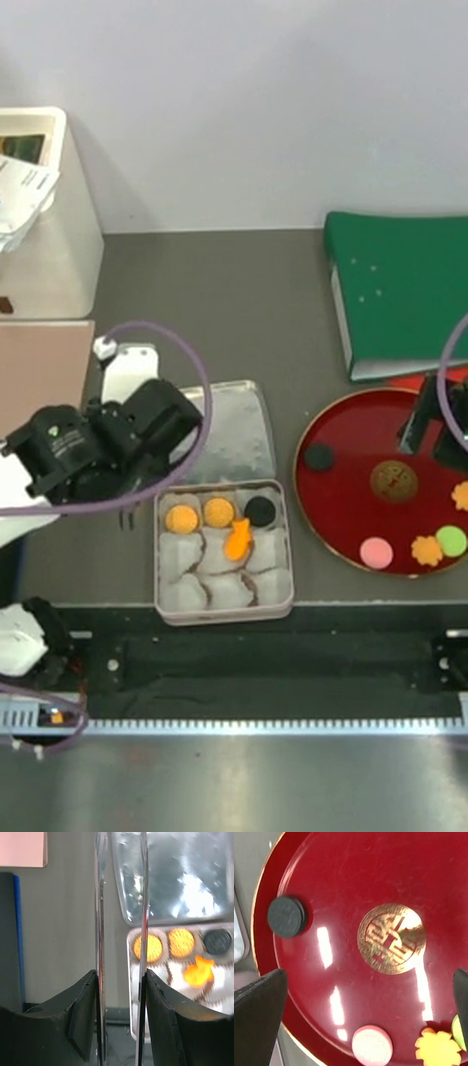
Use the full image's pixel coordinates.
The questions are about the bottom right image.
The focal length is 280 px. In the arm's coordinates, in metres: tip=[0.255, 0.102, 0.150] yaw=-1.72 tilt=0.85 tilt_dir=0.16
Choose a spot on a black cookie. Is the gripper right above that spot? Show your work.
Black cookie: at (286, 916)
Where the gripper would land: (416, 948)
Error right in the picture ≈ -0.137 m
Error up in the picture ≈ 0.029 m
Picture right, in the arm's axes = (cos(yaw), sin(yaw)) = (cos(-1.72), sin(-1.72)) = (-0.149, -0.989)
Picture up, in the arm's axes = (-sin(yaw), cos(yaw)) = (0.989, -0.149)
Move = error right × picture right + error up × picture up = -0.137 × (-0.149, -0.989) + 0.029 × (0.989, -0.149) = (0.049, 0.131) m
Goal = tip + move = (0.255, 0.102) + (0.049, 0.131) = (0.304, 0.233) m
Distance to move = √(0.049² + 0.131²) = 0.140 m
Lined up (within 0.02 m)? 0.140 ≥ 0.02, so no
